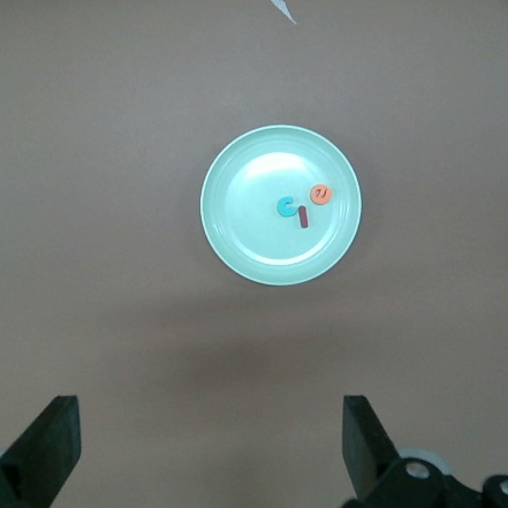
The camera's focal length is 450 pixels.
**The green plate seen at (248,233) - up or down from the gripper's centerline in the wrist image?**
up

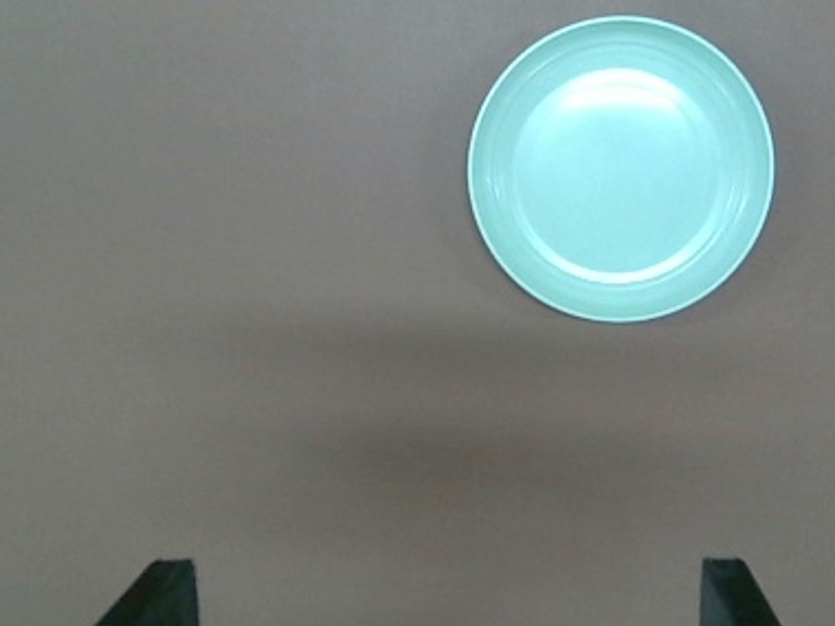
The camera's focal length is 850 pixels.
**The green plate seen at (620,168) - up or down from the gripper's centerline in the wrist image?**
up

